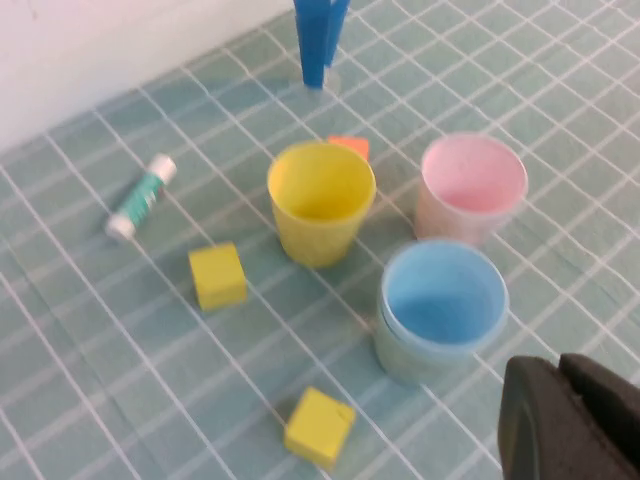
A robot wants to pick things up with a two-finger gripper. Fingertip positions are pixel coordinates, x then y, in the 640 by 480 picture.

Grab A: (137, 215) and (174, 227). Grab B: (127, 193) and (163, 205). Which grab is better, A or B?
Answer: B

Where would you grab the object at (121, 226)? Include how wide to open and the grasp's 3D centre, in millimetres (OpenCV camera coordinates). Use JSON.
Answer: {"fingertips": [[124, 193], [165, 208]], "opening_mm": 38, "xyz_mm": [-149, -38, 513]}

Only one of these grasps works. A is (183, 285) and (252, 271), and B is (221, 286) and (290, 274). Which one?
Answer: A

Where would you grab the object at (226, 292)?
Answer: [[182, 294], [255, 274]]

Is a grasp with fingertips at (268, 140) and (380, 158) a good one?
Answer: No

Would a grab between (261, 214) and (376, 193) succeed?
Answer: Yes

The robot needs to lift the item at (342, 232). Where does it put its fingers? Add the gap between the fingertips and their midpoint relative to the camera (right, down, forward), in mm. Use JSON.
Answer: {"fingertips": [[259, 200], [378, 211]], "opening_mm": 90, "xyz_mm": [-2, -31, 456]}

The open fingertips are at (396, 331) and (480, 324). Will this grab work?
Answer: No

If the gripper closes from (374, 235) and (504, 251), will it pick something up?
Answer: No

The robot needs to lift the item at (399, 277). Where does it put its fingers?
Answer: [[374, 279], [501, 343]]

